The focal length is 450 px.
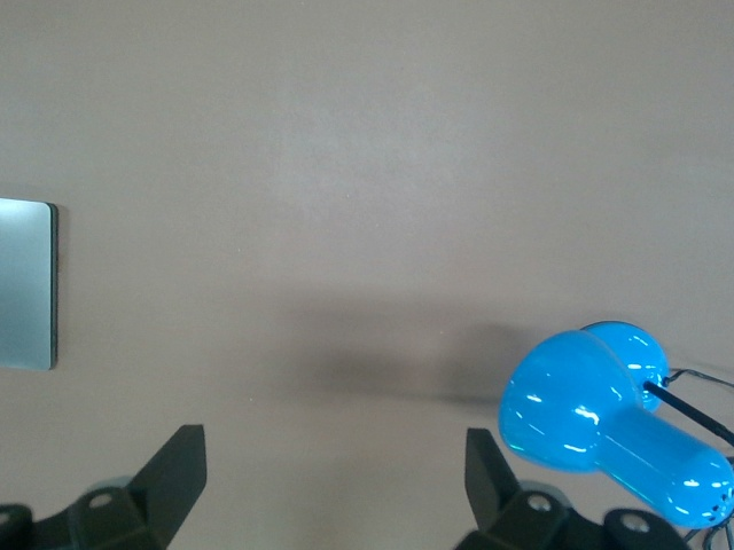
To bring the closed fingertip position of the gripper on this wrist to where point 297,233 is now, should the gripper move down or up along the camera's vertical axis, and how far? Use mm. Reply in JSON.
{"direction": "up", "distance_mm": 113}

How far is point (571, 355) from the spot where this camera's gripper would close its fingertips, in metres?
0.235

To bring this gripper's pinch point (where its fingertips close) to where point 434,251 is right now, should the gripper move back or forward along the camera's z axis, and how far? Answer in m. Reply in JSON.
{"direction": "forward", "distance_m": 0.374}

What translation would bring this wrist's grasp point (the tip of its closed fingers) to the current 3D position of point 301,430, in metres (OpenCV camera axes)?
(-0.078, 0.138, 0.407)

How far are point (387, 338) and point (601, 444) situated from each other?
0.291m

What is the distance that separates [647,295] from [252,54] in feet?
1.816

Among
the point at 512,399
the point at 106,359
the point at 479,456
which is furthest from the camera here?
the point at 106,359

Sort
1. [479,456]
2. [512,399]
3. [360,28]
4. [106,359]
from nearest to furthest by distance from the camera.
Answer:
[479,456] → [512,399] → [360,28] → [106,359]

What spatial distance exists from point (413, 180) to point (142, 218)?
332 millimetres

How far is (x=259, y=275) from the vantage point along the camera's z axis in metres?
0.545

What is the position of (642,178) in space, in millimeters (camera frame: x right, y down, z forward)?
(324, -117, 522)

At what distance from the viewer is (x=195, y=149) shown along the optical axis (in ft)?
1.728

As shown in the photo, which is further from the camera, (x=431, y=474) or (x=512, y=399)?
(x=431, y=474)

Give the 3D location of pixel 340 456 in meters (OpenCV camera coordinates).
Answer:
(-0.039, 0.234, 0.575)

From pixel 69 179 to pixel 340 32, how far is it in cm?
36.9

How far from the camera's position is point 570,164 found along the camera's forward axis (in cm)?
52.2

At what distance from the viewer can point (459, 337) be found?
0.551m

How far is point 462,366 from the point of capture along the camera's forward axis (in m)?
0.556

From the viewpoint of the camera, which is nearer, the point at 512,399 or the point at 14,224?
the point at 512,399

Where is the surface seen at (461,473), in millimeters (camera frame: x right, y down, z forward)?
(119, 257, 575)

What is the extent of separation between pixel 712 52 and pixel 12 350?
35.94 inches

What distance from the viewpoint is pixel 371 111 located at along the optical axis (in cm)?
51.8

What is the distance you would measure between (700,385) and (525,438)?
37.0 cm

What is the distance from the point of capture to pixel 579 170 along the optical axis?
0.522m

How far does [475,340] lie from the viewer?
21.72 inches

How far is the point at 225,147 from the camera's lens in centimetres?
52.6

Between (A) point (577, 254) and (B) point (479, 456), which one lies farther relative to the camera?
(A) point (577, 254)
